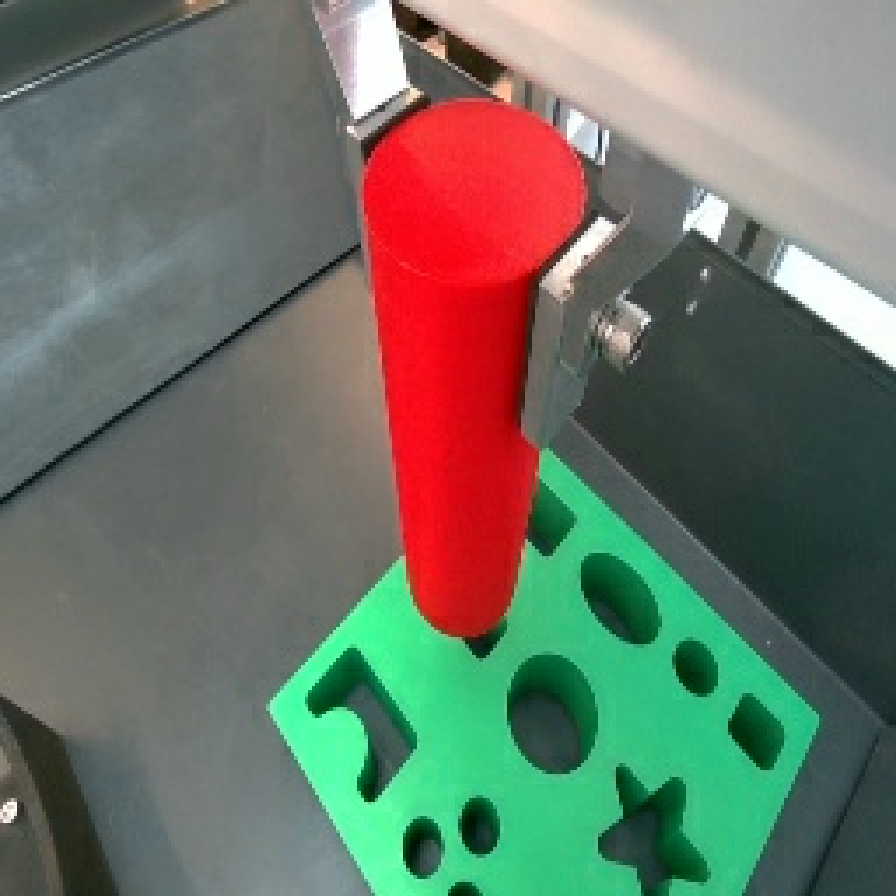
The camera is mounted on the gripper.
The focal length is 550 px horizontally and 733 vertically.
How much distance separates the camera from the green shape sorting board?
About 0.308 meters from the camera.
